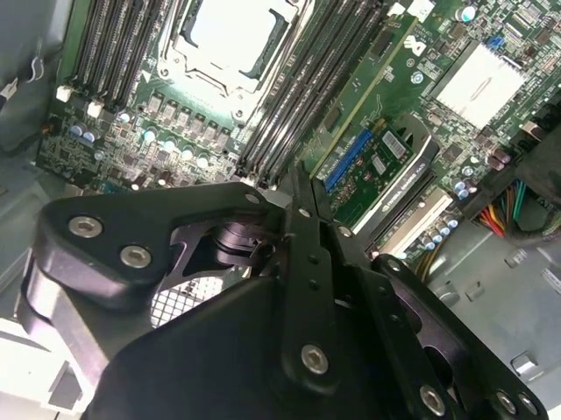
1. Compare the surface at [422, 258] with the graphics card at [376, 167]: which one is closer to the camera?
The graphics card at [376, 167]
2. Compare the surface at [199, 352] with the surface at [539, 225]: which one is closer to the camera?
The surface at [199, 352]
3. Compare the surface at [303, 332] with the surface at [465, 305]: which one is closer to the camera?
The surface at [303, 332]
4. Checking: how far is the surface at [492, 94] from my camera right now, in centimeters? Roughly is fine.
About 23 centimetres
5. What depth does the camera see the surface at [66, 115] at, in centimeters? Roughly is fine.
About 25 centimetres
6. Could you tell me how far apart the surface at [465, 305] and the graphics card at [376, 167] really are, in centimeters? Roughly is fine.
About 14 centimetres
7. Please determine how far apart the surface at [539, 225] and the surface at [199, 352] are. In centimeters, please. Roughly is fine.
About 25 centimetres
